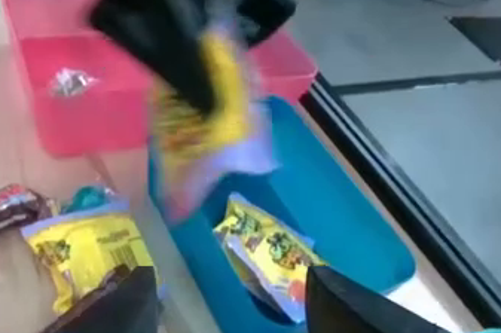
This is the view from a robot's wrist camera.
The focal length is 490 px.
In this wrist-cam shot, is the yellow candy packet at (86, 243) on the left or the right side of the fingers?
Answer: left
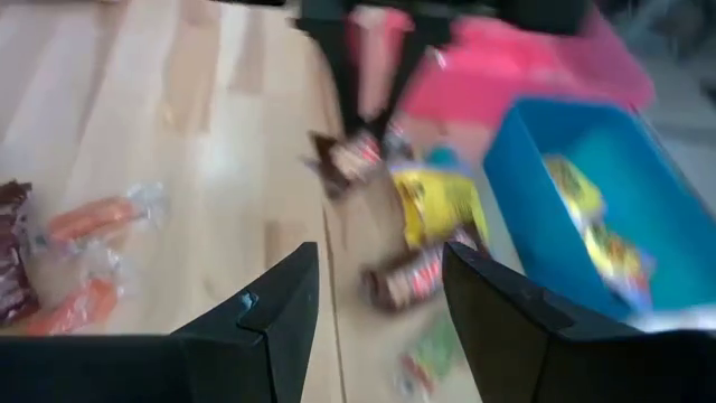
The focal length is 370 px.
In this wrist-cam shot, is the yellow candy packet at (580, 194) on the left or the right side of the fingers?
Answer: right
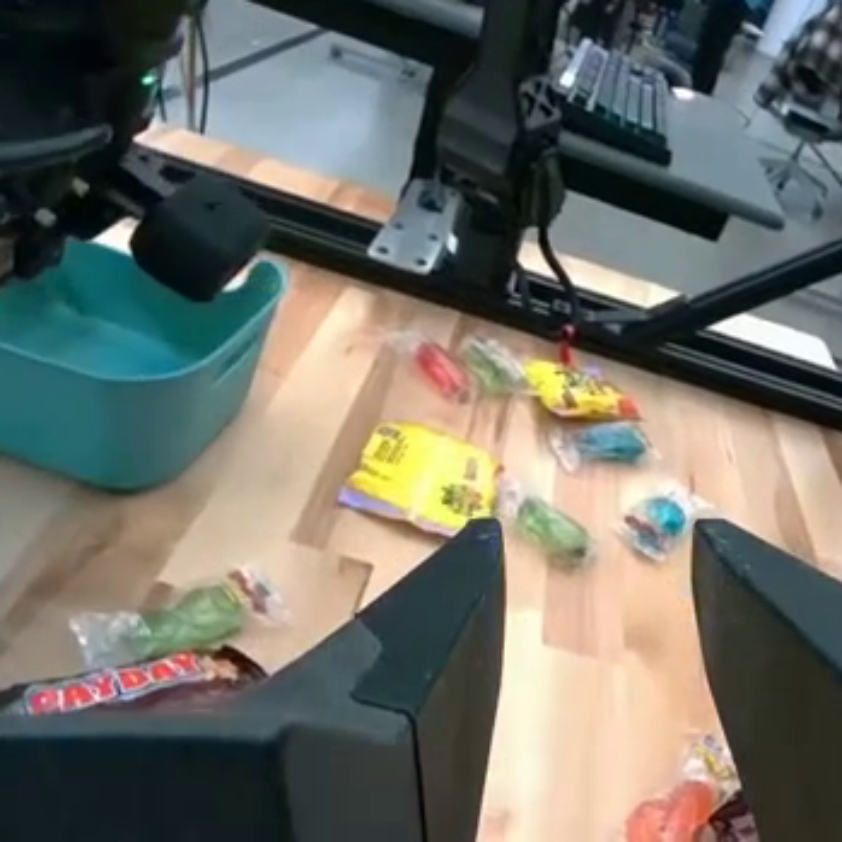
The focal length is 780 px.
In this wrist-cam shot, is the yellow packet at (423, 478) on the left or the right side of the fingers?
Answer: left
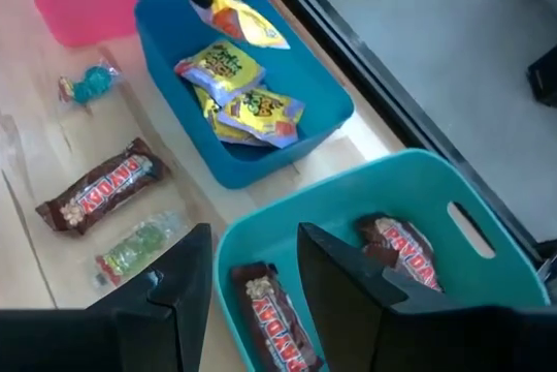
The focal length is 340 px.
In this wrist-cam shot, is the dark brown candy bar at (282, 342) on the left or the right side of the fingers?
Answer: right
